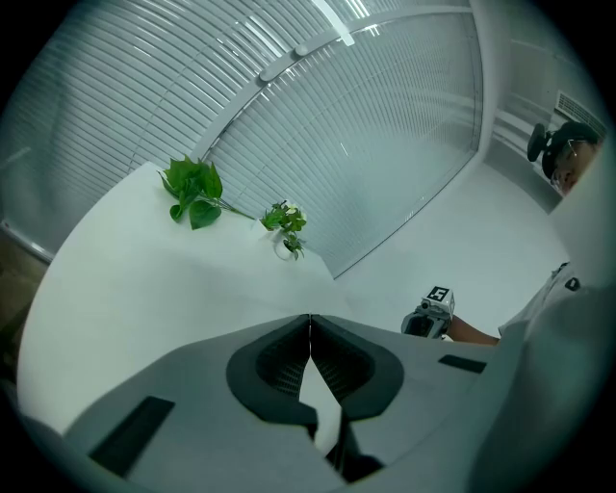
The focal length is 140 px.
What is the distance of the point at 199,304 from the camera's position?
0.606 feet

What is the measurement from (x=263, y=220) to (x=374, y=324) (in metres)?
1.020

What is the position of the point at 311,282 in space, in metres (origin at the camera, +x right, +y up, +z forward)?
(0.013, -0.132, 0.529)

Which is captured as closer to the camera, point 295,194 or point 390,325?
point 295,194

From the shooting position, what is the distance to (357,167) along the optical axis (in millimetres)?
526

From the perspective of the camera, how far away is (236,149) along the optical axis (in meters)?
0.344

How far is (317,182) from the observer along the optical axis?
1.693 feet

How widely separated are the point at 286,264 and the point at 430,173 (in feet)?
3.424

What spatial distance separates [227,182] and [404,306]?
1.199 metres

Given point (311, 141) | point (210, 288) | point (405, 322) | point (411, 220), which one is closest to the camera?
point (210, 288)

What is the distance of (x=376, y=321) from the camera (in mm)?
923

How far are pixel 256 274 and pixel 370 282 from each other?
0.935 meters

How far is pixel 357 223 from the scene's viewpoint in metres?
0.785

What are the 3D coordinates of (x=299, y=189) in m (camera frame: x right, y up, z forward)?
(-0.030, 0.213, 0.510)

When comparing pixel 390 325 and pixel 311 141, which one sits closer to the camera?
pixel 311 141

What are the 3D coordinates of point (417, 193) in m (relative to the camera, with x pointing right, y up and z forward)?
(0.728, 0.362, 0.803)

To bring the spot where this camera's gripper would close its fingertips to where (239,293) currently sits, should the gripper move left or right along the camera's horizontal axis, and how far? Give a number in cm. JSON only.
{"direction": "left", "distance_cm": 14.2}

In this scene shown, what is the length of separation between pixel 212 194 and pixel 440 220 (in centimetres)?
134.5

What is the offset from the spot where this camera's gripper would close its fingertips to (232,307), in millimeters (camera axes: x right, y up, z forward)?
(-141, -53, 119)

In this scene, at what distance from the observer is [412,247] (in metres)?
0.938

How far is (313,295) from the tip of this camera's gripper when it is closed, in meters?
0.383

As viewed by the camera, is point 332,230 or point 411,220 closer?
point 332,230

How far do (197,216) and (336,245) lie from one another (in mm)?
713

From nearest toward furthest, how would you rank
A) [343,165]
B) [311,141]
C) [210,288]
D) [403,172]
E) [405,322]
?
[210,288], [405,322], [311,141], [343,165], [403,172]

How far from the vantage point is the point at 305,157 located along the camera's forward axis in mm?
434

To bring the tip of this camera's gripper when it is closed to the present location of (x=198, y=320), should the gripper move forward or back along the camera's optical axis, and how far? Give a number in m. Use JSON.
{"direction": "forward", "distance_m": 0.058}

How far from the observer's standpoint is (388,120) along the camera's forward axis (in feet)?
1.353
